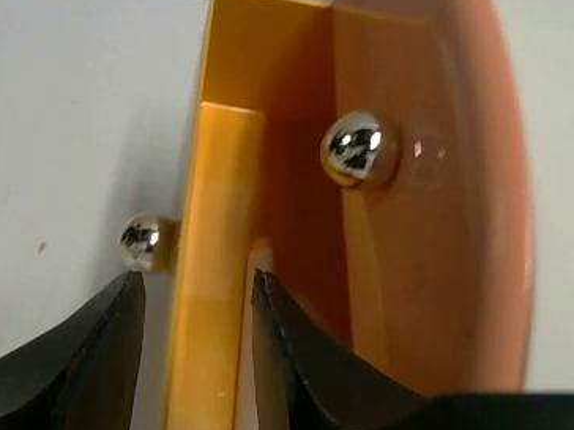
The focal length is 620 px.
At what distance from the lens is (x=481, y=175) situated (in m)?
0.134

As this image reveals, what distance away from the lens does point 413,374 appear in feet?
0.484

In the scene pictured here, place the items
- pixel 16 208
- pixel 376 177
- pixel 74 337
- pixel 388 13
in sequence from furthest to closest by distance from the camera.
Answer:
pixel 16 208
pixel 388 13
pixel 376 177
pixel 74 337

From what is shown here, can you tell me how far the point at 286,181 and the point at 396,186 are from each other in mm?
126

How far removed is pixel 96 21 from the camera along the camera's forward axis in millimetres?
464

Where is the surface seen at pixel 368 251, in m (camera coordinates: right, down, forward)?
(0.023, 0.011, 0.183)

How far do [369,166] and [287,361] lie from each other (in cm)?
9.2

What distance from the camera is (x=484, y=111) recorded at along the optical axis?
138 mm

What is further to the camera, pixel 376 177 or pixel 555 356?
pixel 376 177

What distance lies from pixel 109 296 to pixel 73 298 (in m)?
0.242

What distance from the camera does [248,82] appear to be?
0.296 meters

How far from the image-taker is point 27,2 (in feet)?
1.503

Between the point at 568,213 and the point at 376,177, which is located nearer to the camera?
the point at 568,213

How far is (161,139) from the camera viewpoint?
41.9 cm

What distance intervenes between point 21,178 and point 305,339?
0.329 metres

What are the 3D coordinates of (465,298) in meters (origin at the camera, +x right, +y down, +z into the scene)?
(0.037, 0.017, 0.132)

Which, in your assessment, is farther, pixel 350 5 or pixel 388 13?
pixel 350 5

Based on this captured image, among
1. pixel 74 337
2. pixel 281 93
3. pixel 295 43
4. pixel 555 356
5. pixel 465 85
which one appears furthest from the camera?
pixel 281 93

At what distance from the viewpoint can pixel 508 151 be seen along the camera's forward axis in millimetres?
132

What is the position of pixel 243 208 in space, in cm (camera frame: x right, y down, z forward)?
(-2.0, -0.3, 28.1)

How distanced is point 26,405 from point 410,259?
0.108 m

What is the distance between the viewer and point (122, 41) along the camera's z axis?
18.05 inches

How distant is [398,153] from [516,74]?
0.041 metres
